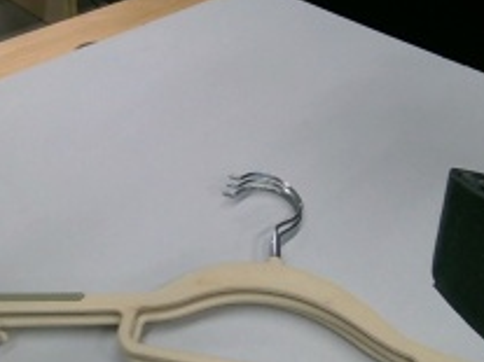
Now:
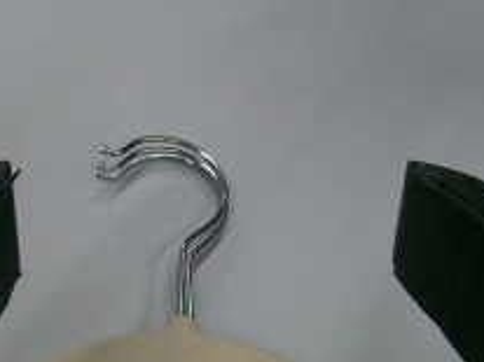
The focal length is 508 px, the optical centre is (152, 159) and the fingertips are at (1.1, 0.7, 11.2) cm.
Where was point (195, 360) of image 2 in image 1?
[282, 276]
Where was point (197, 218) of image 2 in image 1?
[283, 219]
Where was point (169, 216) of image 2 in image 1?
[266, 218]
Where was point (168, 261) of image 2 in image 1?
[265, 239]
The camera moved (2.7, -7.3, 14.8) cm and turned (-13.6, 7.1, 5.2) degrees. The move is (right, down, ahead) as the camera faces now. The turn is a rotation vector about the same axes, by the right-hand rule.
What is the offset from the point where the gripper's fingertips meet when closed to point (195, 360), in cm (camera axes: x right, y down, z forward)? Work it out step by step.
Match in image 1: (282, 276)
Lens distortion: small
Corrected for the turn = (282, 276) rotated by (13.6, -7.1, -5.2) degrees = (218, 143)
Disparity in y = 143 - 360 = -217 px
Pixels from centre = 143 - 159 = -16 px
Depth = (focal length · move down - pixels from centre · move ahead) / disparity = (508 · (-7.3) - (-16) · 14.8) / (-217) = (-3708.4 - (-236.8)) / (-217) = -3471.6 / (-217) = 16.0 cm
Right of the camera = (x - centre x) · depth / focal length = (195 - 152) · 16.0 / 508 = 1.4 cm
Down from the camera = (y - centre y) · depth / focal length = (360 - 159) · 16.0 / 508 = 6.3 cm
From the fingertips = (right, down, depth) - fingertips = (1.4, 6.3, 16.0) - (1.1, 0.7, 11.2) = (0.3, 5.6, 4.8) cm
Would the fingertips close on that exact spot? no
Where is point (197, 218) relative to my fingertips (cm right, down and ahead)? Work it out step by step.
Match in image 1: (283, 219)
Lens distortion: small
Corrected for the turn = (283, 219) rotated by (13.6, -7.1, -5.2) degrees = (217, 89)
Disparity in y = 89 - 218 = -129 px
Pixels from centre = 89 - 159 = -70 px
Depth = (focal length · move down - pixels from centre · move ahead) / disparity = (508 · (-7.3) - (-70) · 14.8) / (-129) = (-3708.4 - (-1036)) / (-129) = -2672.4 / (-129) = 20.7 cm
Right of the camera = (x - centre x) · depth / focal length = (197 - 152) · 20.7 / 508 = 1.8 cm
Down from the camera = (y - centre y) · depth / focal length = (218 - 159) · 20.7 / 508 = 2.4 cm
From the fingertips = (right, down, depth) - fingertips = (1.8, 2.4, 20.7) - (1.1, 0.7, 11.2) = (0.7, 1.7, 9.5) cm
Would the fingertips close on that exact spot? no
